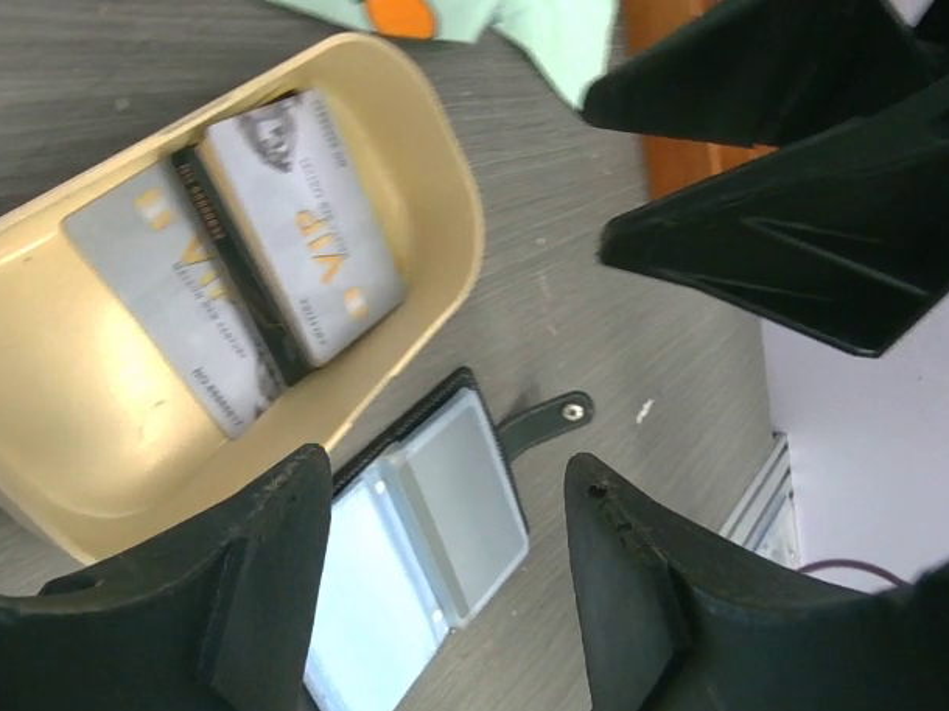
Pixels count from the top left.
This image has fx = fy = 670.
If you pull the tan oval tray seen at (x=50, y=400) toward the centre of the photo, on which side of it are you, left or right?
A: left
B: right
B: right
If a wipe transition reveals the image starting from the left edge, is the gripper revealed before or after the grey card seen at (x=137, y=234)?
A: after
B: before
A: after
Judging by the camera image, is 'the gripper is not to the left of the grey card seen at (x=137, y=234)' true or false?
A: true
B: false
A: true
